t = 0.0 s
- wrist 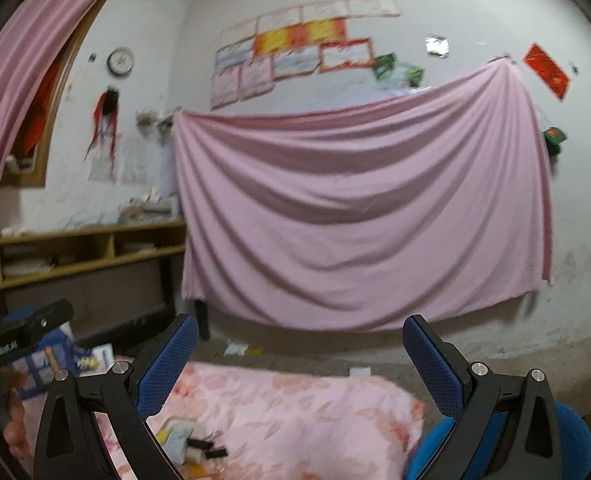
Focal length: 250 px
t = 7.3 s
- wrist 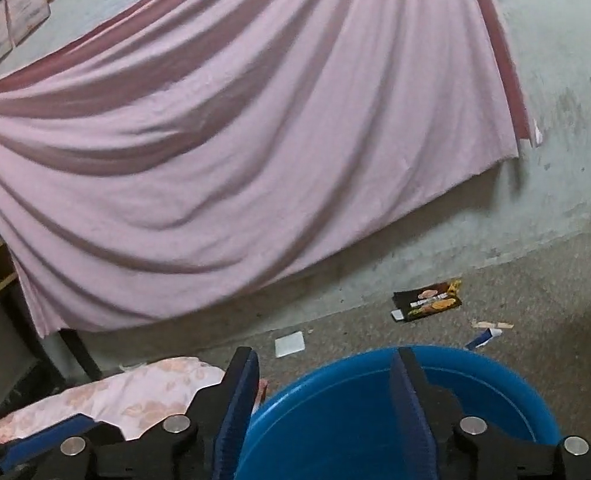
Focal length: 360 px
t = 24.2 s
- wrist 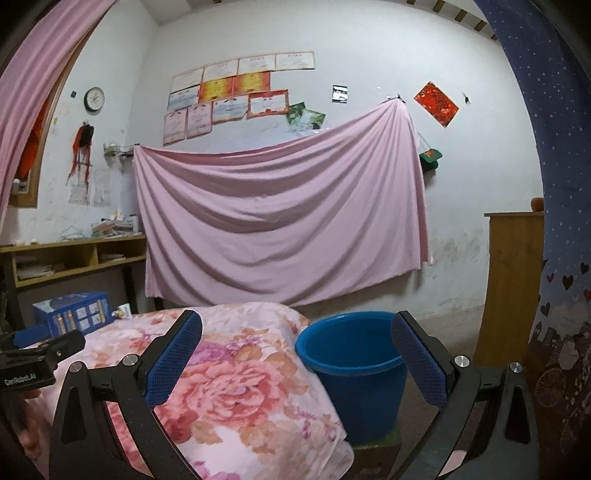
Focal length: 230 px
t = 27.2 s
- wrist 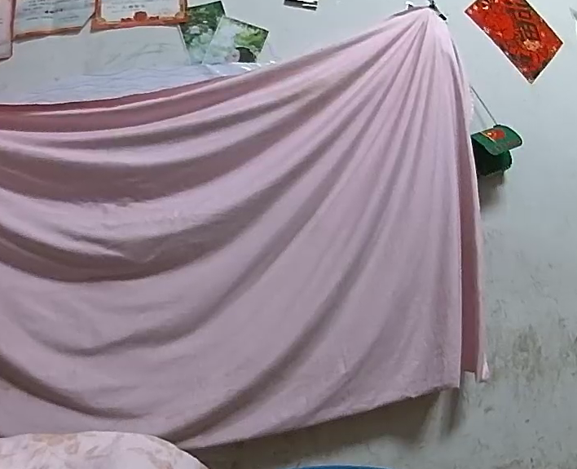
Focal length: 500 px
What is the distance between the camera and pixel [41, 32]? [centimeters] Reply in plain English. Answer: It's about 128.6 cm away.
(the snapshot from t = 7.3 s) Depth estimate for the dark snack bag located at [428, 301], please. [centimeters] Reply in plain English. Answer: The camera is 105.9 cm from the dark snack bag located at [428, 301].
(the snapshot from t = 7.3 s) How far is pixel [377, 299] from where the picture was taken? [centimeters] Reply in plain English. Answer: 115.9 cm or so.
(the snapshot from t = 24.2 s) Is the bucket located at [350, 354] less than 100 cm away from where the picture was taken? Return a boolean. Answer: True
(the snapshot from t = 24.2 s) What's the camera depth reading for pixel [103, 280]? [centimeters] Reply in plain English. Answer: I'd estimate 113.1 cm.
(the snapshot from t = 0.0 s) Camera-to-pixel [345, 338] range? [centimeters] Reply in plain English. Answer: The camera is 105.2 cm from pixel [345, 338].
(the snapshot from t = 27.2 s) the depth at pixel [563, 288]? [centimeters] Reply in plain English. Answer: The depth is 148.5 cm.
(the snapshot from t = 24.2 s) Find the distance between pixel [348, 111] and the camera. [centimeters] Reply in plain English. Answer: Maybe 124.5 cm.
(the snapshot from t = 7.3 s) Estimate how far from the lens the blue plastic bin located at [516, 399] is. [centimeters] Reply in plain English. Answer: It's 20.1 cm away.
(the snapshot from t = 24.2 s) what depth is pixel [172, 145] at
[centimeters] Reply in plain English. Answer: It's roughly 130.5 cm from the lens.
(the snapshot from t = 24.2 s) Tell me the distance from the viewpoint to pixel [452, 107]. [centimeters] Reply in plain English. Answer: Estimated at 118.5 cm.
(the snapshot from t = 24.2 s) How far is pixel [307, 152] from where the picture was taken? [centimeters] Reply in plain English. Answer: 122.1 cm.
